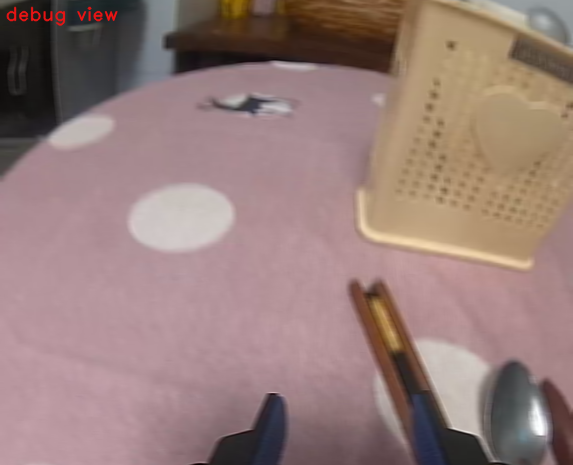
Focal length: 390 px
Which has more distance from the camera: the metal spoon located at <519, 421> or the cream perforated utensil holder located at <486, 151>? cream perforated utensil holder
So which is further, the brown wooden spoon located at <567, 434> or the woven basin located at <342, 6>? woven basin
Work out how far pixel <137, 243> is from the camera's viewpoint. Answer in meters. 0.226
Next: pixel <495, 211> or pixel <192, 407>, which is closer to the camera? pixel <192, 407>
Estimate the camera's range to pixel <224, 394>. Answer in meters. 0.156
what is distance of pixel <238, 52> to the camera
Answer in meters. 0.755
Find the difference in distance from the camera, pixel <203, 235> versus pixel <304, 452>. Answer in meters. 0.098
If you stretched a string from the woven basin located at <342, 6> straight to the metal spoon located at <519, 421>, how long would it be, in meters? 0.786
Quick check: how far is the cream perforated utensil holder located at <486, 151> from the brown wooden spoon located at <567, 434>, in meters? 0.157
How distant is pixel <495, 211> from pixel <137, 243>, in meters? 0.221
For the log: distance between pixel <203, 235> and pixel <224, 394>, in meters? 0.107
